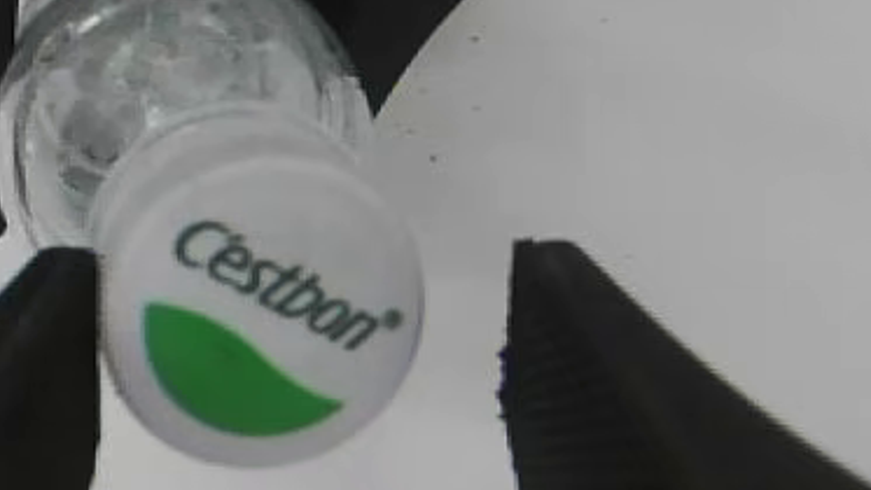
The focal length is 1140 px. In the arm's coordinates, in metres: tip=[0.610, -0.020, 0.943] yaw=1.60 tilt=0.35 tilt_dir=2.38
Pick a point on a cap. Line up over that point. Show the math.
Cap: at (265, 313)
Going straight down, the gripper lands at: (312, 334)
Error right in the image ~ -0.010 m
Error up in the image ~ 0.011 m
Image right, in the arm's axes = (cos(yaw), sin(yaw)) = (cos(1.60), sin(1.60)) = (-0.029, 1.000)
Image up, in the arm's axes = (-sin(yaw), cos(yaw)) = (-1.000, -0.029)
Move = error right * image right + error up * image up = -0.010 * (-0.029, 1.000) + 0.011 * (-1.000, -0.029) = (-0.011, -0.010) m
Goal = tip + move = (0.610, -0.020) + (-0.011, -0.010) = (0.599, -0.030) m
Length of the move = sqrt((-0.011)**2 + (-0.010)**2) = 0.015 m
Lined up before the move (within 0.02 m)? 0.015 < 0.02, so yes
